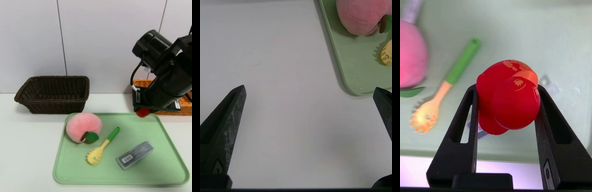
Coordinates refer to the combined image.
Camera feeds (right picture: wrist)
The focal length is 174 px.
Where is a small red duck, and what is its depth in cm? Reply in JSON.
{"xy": [508, 97], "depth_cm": 8.9}
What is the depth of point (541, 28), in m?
0.23
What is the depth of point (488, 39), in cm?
24.9
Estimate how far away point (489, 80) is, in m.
0.10
